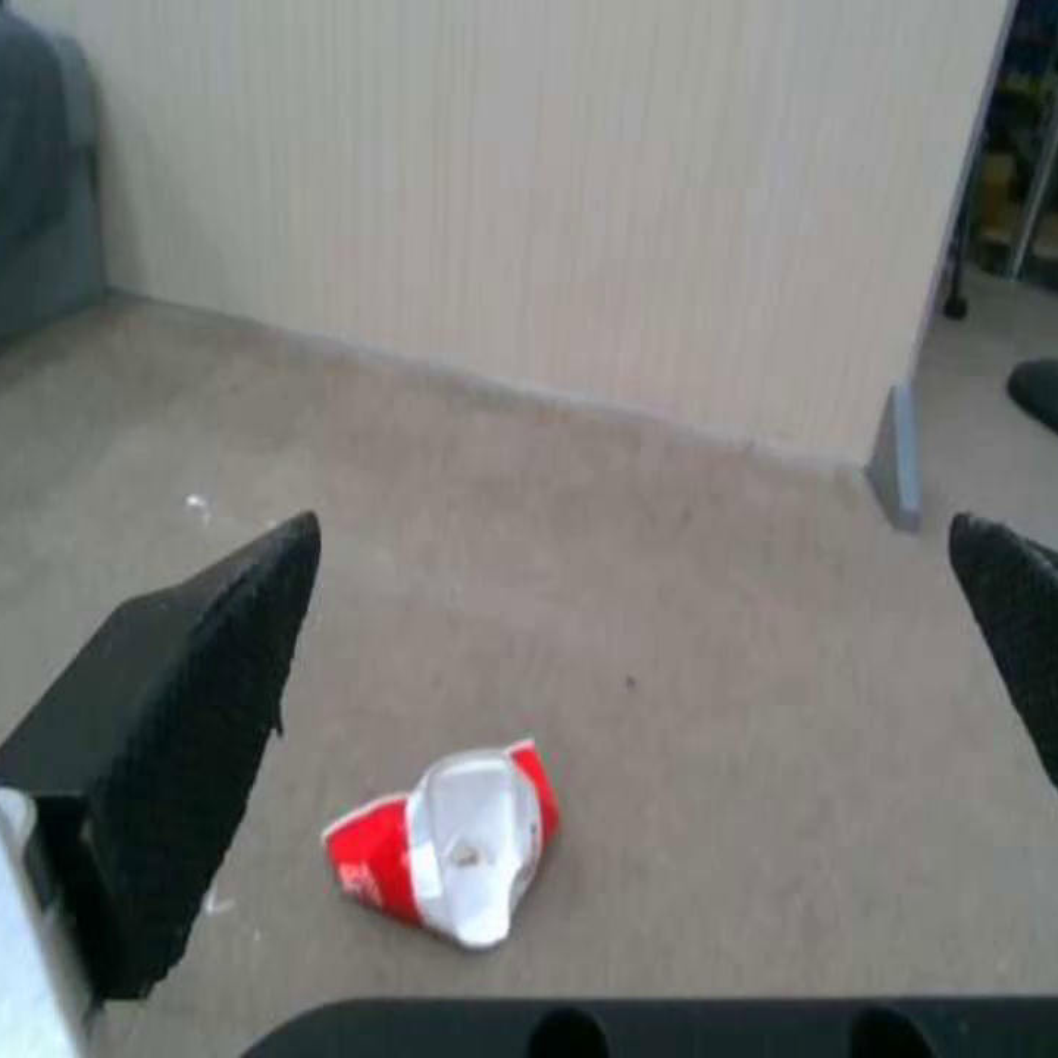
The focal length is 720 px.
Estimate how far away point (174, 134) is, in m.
1.075
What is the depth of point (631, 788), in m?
0.568
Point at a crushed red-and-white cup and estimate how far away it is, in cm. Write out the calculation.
Position in the image: (440, 854)
Edge pixels: (374, 906), (556, 801)
Size in pixels = √((556 − 374)² + (906 − 801)²) = 210 px
Actual size ≈ 13.7 cm
Depth = focal length × actual size ÷ size in pixels = 720 × 13.7 ÷ 210 = 47.0 cm
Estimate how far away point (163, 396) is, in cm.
94.7
